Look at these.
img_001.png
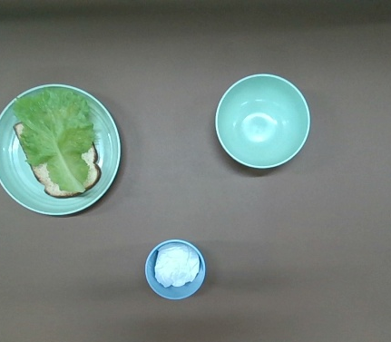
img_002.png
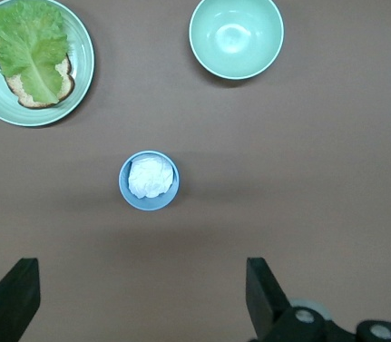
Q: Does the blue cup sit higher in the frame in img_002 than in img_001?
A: Yes.
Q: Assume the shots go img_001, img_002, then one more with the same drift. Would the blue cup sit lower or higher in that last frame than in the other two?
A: Higher.
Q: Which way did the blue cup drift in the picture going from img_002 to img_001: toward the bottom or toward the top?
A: Toward the bottom.
